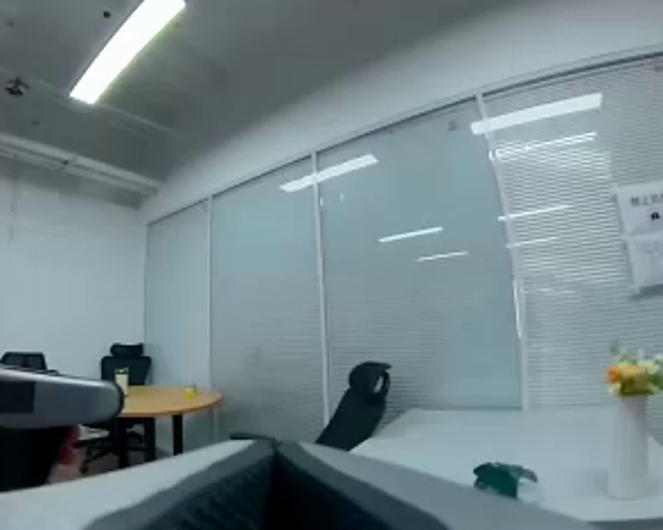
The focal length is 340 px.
> Which one is more distant from the lens: pixel (517, 242) or pixel (219, 149)?
Pixel (219, 149)
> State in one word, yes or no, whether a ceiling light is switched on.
Yes
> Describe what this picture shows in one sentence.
An office-like room with a long glass partition with blinds, black chairs, a round wooden table and a white table holding a vase of flowers, seen past a dark and grey object in the foreground.
> Need to know if pixel (497, 95) is further from the camera than the table at (546, 461). Yes or no?
Yes
> From pixel (235, 411), how far is the table at (546, 461)?
Roughly 2.10 meters
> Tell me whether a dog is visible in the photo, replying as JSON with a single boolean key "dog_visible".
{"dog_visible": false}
> What distance is there between pixel (219, 149) and pixel (517, 242)?
Roughly 2.50 meters
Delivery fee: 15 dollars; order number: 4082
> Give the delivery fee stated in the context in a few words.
15 dollars
